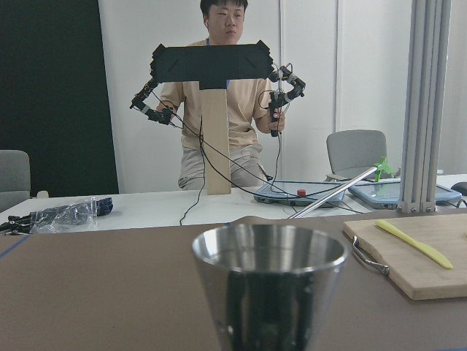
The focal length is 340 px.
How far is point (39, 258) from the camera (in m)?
0.576
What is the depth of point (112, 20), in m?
2.325
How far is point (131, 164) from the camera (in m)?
2.541
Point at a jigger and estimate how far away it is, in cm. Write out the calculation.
Position in the image: (252, 310)
Edge pixels: (204, 287), (334, 287)
Apparent span = 334 − 204 = 130 px
Actual span ≈ 8.5 cm
Distance from the camera = focal length × actual span / apparent span = 340 × 8.5 / 130 = 22.2 cm
